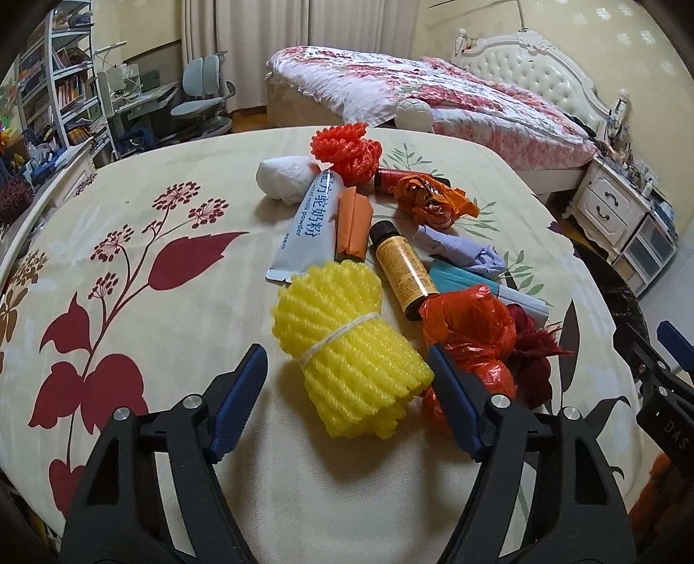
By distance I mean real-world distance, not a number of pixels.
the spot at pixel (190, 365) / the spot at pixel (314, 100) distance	99.9cm
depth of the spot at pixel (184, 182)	24.7cm
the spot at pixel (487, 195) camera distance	26.0cm
